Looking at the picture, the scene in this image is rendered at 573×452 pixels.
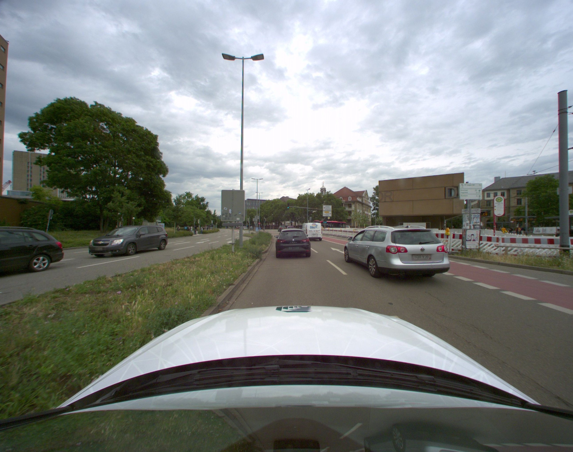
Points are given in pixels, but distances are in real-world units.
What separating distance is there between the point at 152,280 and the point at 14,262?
506cm

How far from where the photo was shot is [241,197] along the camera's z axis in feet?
36.6

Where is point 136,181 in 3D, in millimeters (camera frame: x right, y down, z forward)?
(-23223, -6403, 32318)

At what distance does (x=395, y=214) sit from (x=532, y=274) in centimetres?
2253

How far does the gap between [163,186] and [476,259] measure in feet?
132

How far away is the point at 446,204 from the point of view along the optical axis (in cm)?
2493

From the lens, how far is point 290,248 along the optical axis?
9.64 metres

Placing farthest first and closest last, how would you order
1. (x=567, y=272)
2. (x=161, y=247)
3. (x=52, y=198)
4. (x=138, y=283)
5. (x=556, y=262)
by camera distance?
(x=52, y=198) > (x=161, y=247) > (x=556, y=262) > (x=567, y=272) > (x=138, y=283)

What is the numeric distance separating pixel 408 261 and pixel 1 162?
7202 cm

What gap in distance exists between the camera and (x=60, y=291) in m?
4.34

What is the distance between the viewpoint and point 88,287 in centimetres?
444

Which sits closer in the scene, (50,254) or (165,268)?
(165,268)

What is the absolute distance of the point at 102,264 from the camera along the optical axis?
8399 millimetres

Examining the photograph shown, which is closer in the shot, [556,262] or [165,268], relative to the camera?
[165,268]

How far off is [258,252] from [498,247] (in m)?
16.9

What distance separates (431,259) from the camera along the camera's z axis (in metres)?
5.08

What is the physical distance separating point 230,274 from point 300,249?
13.6ft

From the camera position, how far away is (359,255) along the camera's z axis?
729 cm

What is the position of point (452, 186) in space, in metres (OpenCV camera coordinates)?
(18.68, -4.38, 24.66)

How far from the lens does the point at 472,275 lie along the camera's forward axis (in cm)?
618

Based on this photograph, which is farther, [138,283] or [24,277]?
[24,277]

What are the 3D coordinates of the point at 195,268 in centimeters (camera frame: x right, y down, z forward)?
(-299, 136, 676)

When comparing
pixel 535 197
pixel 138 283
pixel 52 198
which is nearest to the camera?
pixel 138 283
